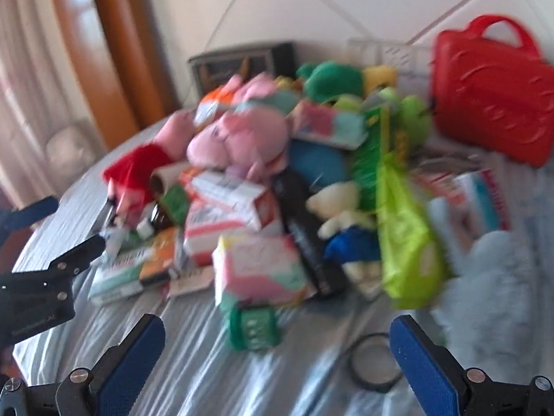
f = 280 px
depth at the red case (centimetres)	35.1
green jar (x, y)	(x=253, y=329)
